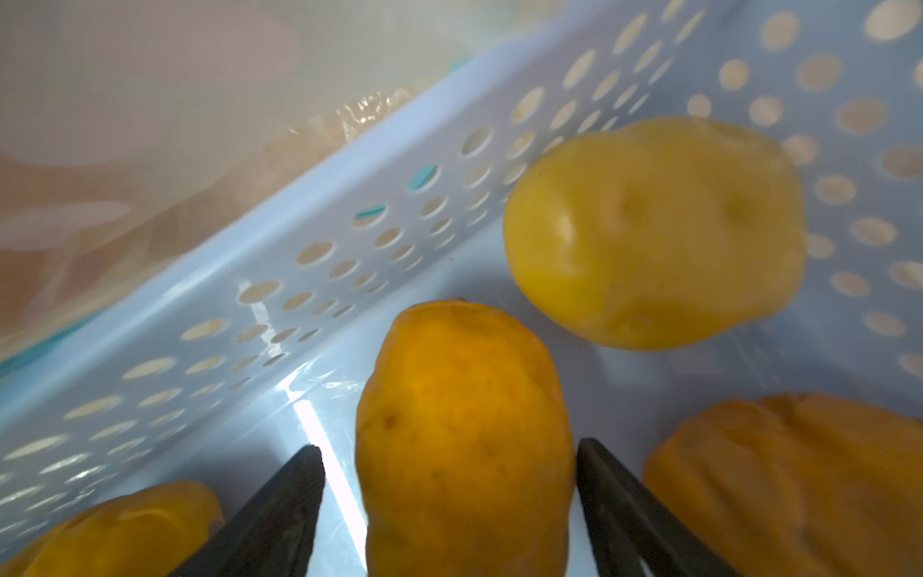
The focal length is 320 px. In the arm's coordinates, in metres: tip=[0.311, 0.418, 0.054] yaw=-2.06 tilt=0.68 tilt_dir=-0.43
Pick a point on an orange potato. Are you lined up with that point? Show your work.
Orange potato: at (464, 424)
Going straight down, the gripper lands at: (452, 462)
Offset right in the image ≈ 0.004 m
Offset up in the image ≈ 0.014 m
Image right, in the arm's axes = (cos(yaw), sin(yaw)) = (cos(-2.06), sin(-2.06)) = (-0.470, -0.883)
Image up, in the arm's axes = (-sin(yaw), cos(yaw)) = (0.883, -0.470)
Move = offset right × image right + offset up × image up = 0.004 × (-0.470, -0.883) + 0.014 × (0.883, -0.470) = (0.010, -0.010) m
New position = tip + move = (0.311, 0.418) + (0.010, -0.010) = (0.321, 0.408) m
Distance to move = √(0.010² + (-0.010)²) = 0.014 m
Lined up (within 0.02 m)? 0.014 < 0.02, so yes
